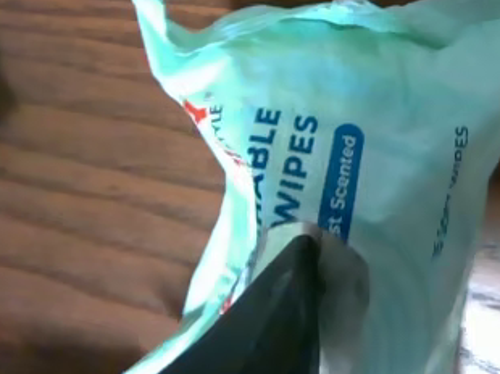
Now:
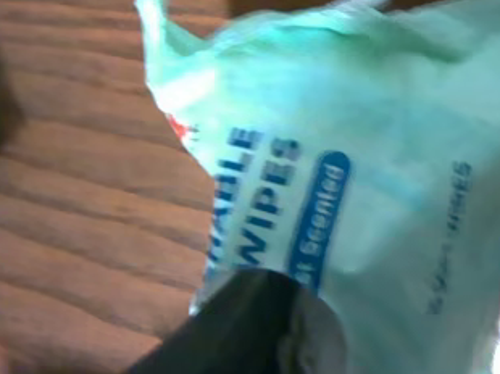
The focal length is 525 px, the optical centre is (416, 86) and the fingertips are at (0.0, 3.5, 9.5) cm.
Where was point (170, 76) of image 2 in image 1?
[180, 64]
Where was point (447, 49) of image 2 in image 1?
[433, 37]
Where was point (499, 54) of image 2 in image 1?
[476, 40]
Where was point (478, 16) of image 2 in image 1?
[456, 9]
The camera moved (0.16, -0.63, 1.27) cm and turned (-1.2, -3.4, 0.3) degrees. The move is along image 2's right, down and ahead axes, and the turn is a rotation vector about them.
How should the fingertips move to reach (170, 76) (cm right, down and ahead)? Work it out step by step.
Match in image 1: (180, 64)
Lens distortion: small
Without the rotation = (180, 64) rotated by (1.2, 3.4, -0.3) degrees = (216, 55)
Shift in x = 216 - 170 = 46 px
Pixels from centre = 216 - 416 = -200 px
Depth = (focal length * move right - pixels from centre * move ahead) / shift = (525 * 0.16 - (-200) * 1.27) / 46 = (84 - (-254)) / 46 = 338 / 46 = 7.3 cm
Right of the camera = (x - centre x) * depth / focal length = (170 - 416) * 7.3 / 525 = -3.4 cm
Down from the camera = (y - centre y) * depth / focal length = (76 - 86) * 7.3 / 525 = -0.1 cm
From the fingertips = (right, down, depth) - fingertips = (-3.4, -0.1, 7.3) - (0.0, 3.5, 9.5) = (-3.4, -3.6, -2.2) cm
Between the fingers? no
